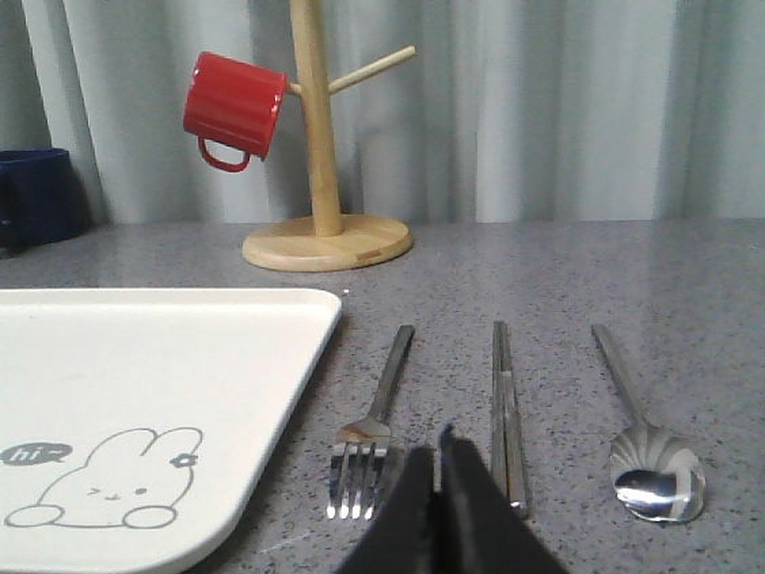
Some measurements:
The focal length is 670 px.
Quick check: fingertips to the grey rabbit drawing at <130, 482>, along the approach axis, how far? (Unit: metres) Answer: About 0.141 m.
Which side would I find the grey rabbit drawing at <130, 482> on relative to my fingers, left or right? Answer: Left.
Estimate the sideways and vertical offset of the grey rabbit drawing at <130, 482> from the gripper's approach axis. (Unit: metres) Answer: Left by 0.130 m and down by 0.097 m.
